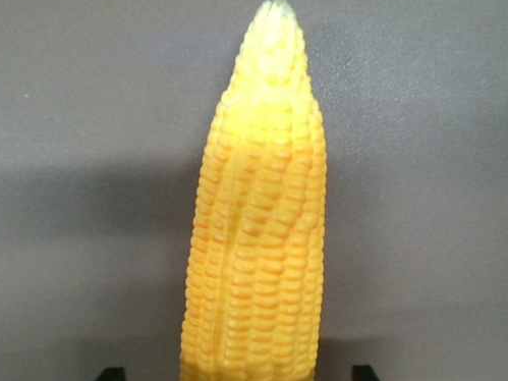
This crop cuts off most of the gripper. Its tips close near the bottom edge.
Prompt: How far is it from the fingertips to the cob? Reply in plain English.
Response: The cob lies roughly 7.0 centimetres from the fingertips.

